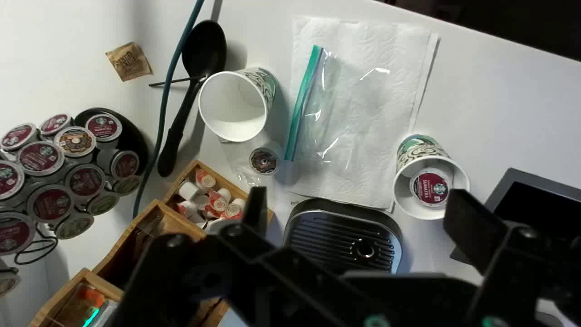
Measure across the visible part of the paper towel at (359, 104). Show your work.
Physical size: about 28.4 cm
Opposite edges: (352, 202), (366, 21)
Size in the image = sqrt((366 - 352)^2 + (202 - 21)^2) = 182 px
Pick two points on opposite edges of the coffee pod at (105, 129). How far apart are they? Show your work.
Physical size: about 6.2 cm
Opposite edges: (97, 114), (115, 146)
Size in the image = sqrt((115 - 97)^2 + (146 - 114)^2) = 37 px
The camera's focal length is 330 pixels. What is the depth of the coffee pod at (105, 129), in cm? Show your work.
Depth = focal length * physical size / size in the image = 330 * 6.2 / 37 = 55.3 cm
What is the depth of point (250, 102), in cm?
49.1
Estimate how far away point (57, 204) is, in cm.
43.3
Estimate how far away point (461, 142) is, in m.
0.489
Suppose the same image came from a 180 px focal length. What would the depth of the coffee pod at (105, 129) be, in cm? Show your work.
Depth = focal length * physical size / size in the image = 180 * 6.2 / 37 = 30.2 cm
